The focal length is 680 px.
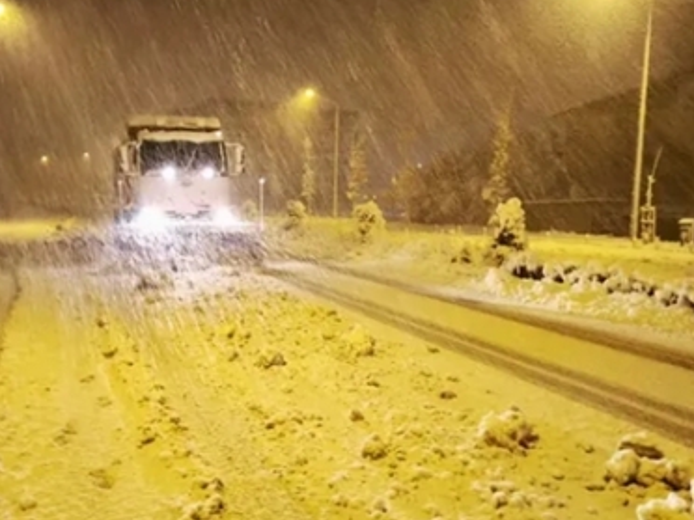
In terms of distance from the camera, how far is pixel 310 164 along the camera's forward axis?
7446 centimetres

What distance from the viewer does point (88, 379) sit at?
819 centimetres

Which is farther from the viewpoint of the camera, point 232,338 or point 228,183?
point 228,183

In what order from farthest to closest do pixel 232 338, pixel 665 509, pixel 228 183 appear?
pixel 228 183 → pixel 232 338 → pixel 665 509

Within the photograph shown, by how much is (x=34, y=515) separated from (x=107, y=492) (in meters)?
0.58

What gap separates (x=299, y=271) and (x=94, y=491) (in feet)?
45.0

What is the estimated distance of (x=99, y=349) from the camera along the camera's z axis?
31.1 ft

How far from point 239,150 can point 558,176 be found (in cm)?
3034

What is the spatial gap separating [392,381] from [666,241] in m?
21.1

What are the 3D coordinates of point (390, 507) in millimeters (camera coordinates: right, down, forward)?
(316, 1828, 5078)

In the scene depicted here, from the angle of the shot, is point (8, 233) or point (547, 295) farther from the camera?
point (8, 233)

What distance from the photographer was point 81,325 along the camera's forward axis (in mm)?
11037

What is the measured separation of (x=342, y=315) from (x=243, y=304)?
2.00 m

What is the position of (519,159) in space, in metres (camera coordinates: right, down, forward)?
(11.95, -7.03, 48.11)

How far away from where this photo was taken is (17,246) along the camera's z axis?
26.3 metres

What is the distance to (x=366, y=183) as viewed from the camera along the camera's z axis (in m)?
68.9

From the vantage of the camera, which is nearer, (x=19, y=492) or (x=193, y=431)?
(x=19, y=492)

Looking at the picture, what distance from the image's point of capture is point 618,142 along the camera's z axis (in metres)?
44.9

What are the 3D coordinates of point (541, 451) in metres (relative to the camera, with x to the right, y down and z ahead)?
(1.68, 1.66, 6.04)

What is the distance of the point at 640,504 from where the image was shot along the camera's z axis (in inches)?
202

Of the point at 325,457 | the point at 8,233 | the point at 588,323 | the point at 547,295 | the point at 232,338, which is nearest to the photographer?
the point at 325,457

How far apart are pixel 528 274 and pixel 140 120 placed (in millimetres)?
13489

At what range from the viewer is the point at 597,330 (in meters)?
11.2
